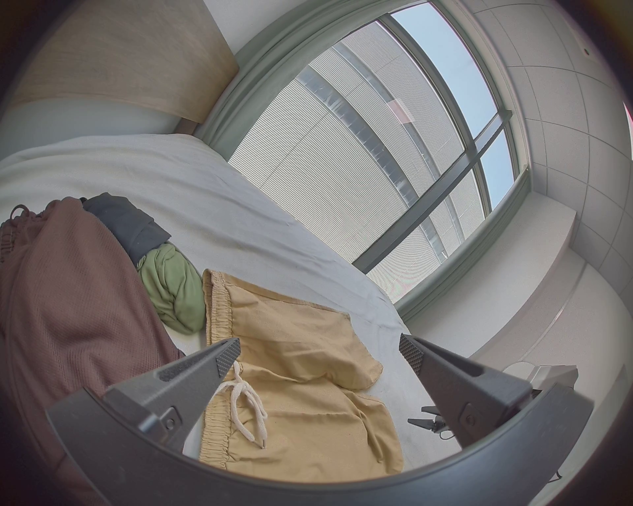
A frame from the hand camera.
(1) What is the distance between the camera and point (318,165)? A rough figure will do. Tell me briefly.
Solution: It's about 109 cm away.
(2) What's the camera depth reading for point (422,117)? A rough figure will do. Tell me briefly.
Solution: Estimated at 100 cm.
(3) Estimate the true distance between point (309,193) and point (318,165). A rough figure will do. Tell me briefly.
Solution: About 21 cm.
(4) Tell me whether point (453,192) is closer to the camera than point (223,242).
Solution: nope
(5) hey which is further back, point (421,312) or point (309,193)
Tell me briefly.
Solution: Point (421,312) is the farther one.
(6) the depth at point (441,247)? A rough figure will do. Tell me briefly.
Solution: About 155 cm from the camera.
